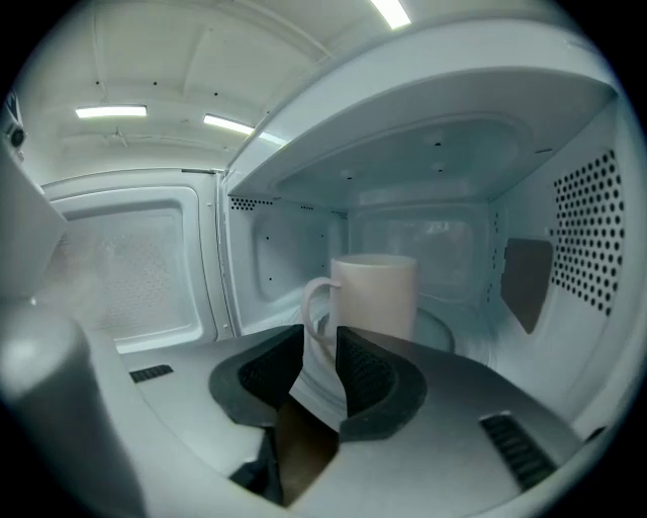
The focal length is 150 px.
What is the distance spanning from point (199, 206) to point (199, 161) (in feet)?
13.662

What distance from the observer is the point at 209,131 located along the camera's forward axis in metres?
2.252

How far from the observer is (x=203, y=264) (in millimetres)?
153

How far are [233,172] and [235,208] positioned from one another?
0.045 meters

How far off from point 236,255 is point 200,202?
7.6 centimetres

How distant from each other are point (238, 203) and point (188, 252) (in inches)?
3.26

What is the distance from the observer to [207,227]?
0.152 meters

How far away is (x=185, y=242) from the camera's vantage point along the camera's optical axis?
136mm

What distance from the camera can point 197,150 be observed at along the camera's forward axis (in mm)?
2498

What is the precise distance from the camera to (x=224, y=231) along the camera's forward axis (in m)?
0.162

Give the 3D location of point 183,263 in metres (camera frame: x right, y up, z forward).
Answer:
(-0.157, -0.010, 0.138)

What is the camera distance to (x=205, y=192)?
0.145 meters

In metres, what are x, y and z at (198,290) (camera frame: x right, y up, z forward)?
(-0.148, -0.044, 0.152)

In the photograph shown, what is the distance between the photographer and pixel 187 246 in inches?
5.42
